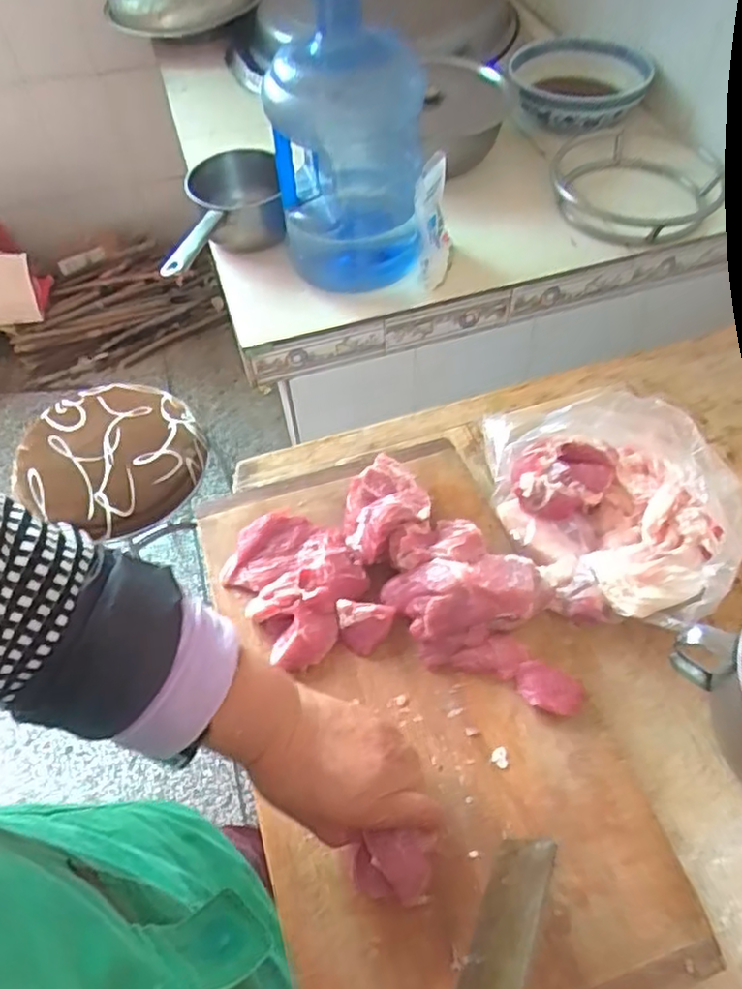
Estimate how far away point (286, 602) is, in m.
0.52
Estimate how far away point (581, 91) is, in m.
1.16
